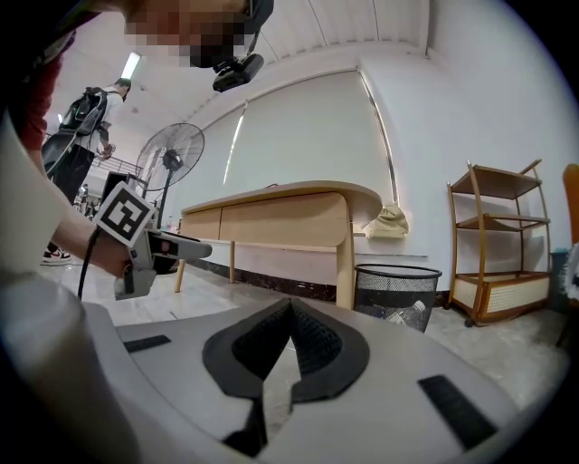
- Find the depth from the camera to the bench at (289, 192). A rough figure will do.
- approx. 30 centimeters
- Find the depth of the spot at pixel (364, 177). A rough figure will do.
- approx. 95 centimeters
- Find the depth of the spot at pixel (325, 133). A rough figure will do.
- approx. 112 centimeters
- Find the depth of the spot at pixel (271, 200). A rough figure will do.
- approx. 34 centimeters
